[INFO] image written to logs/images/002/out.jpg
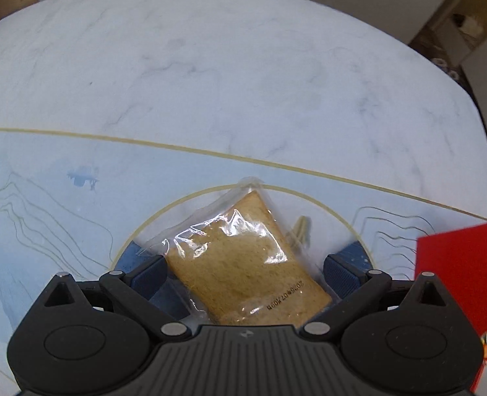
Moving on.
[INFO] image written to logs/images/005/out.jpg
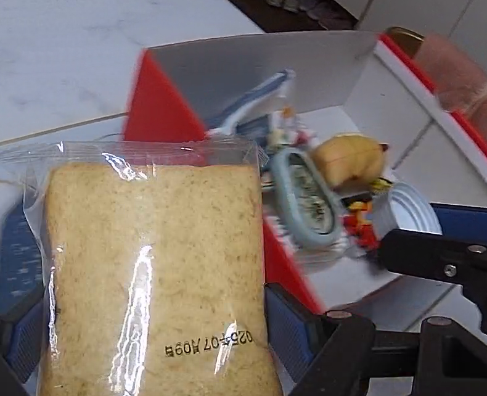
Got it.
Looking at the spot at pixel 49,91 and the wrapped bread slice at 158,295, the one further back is the spot at pixel 49,91.
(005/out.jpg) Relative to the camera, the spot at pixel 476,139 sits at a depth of 39.9cm.
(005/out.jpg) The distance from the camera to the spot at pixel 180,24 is 52.7cm.
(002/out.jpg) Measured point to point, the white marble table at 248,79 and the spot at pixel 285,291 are 20.0cm apart.
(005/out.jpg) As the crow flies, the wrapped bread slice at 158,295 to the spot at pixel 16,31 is 41.5cm.
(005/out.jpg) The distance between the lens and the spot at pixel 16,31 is 42.6cm.
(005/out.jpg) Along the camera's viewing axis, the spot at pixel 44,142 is 35.7cm out.
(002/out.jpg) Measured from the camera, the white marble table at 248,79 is 22.9cm away.
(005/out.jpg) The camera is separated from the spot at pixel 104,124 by 39.2cm.
